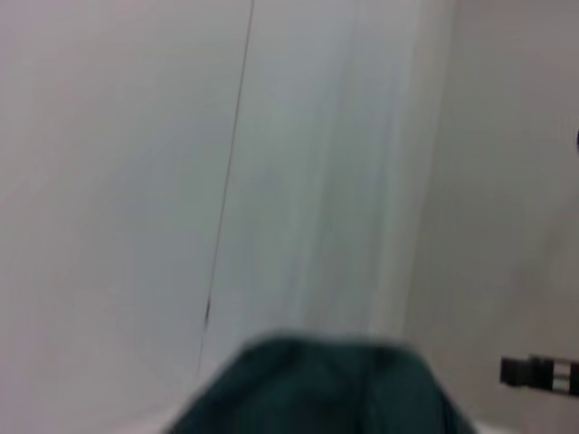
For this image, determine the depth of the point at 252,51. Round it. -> 0.69 m
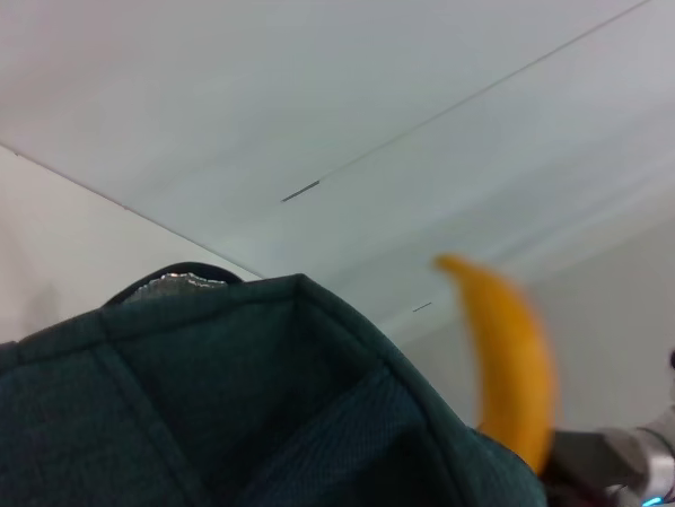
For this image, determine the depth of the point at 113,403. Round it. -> 0.24 m
